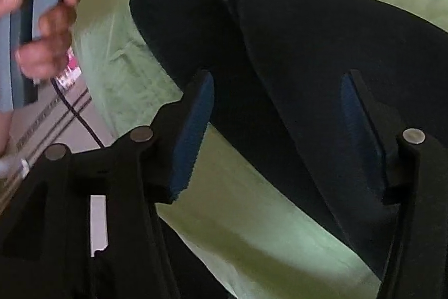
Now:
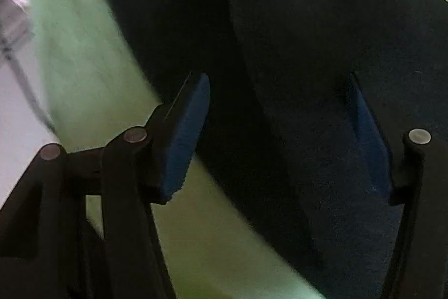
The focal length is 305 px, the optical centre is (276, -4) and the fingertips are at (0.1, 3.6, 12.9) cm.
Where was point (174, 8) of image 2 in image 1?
[209, 55]
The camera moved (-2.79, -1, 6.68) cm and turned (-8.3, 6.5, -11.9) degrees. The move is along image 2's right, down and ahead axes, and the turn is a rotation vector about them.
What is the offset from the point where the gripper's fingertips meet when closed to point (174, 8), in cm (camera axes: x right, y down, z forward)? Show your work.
In image 1: (209, 55)
Lens distortion: small
Corrected for the turn = (209, 55) rotated by (8.3, -6.5, 11.9) degrees = (167, -7)
Parallax in y = -7 − 8 = -15 px
Pixels from centre = -7 − (-4) = -3 px
Depth = (focal length × move down − pixels from centre × move ahead) ÷ parallax = (305 × (-1) − (-3) × 6.68) ÷ (-15) = (-305 − (-20.04)) ÷ (-15) = -284.96 ÷ (-15) = 19.0 cm
Right of the camera ≈ -6.6 cm
Down from the camera ≈ 0.8 cm
From the fingertips = (right, down, depth) − fingertips = (-6.6, 0.8, 19.0) − (0.1, 3.6, 12.9) = (-6.7, -2.8, 6.1) cm
Between the fingers? no
